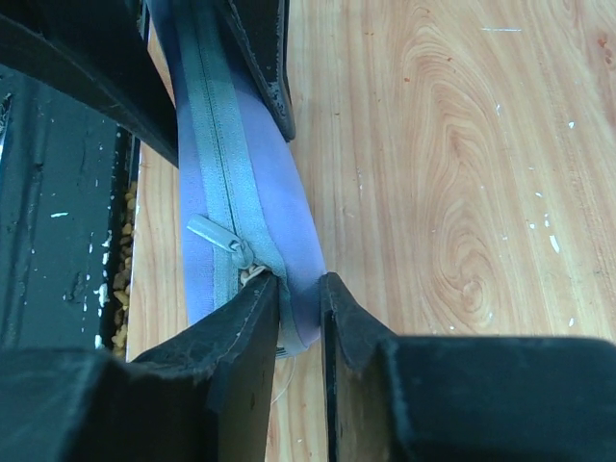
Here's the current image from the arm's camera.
Camera distance of point (353,89)? I need it in centimeters. Answer: Seen from the camera, point (353,89) lies at a depth of 23.2 cm.
I want to know how far point (549,133) is from the camera. I need it in centimeters. Answer: From the look of it, point (549,133) is 22.0 cm from the camera.
What's the camera's distance to point (150,210)? I need it in centimeters. Answer: Seen from the camera, point (150,210) lies at a depth of 21.5 cm.
What is the Euclidean distance between point (353,89) and point (535,252)? I need it in centimeters. Answer: As the crow flies, point (353,89) to point (535,252) is 12.9 cm.
Next, the distance between point (549,133) and point (217,414). I need it in centimeters. Answer: distance from point (549,133) to point (217,414) is roughly 22.7 cm
I need to know: is point (535,252) over 30 cm from the camera? Answer: No
